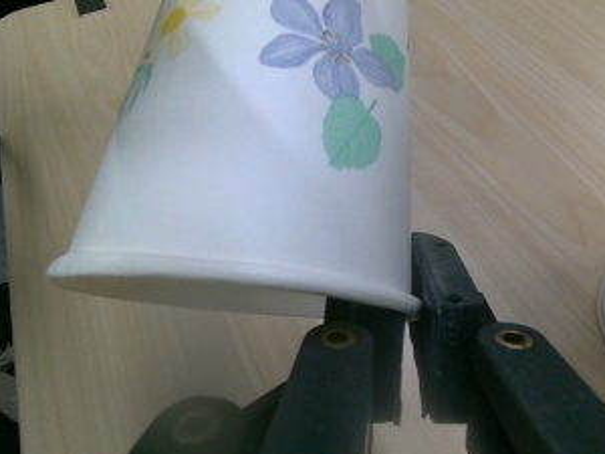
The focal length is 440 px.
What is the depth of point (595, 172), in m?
0.223
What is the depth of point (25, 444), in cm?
16.1
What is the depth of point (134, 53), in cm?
29.9
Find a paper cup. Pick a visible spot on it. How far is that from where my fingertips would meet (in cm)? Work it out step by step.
Where the fingertips would meet: at (394, 267), depth ≈ 11.2 cm
Paper cup: at (247, 210), depth ≈ 6.9 cm
Ahead = object depth - fingertip depth = 6.9 - 11.2 = -4.3 cm
Right of the fingertips ≈ -2.7 cm
Down from the fingertips ≈ -1.1 cm
Distance = sqrt(ahead^2 + right^2 + down^2) = sqrt((-4.3)^2 + (-2.7)^2 + (-1.1)^2) = 5.2 cm
